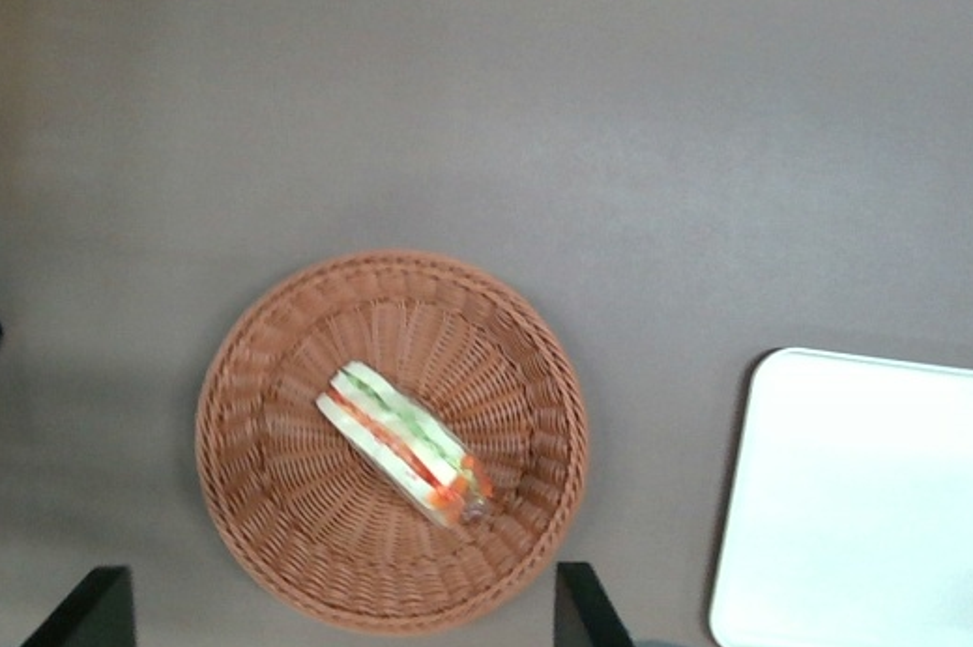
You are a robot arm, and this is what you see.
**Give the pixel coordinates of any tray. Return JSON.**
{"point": [882, 528]}

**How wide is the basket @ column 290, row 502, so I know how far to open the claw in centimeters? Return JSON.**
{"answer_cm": 29.3}

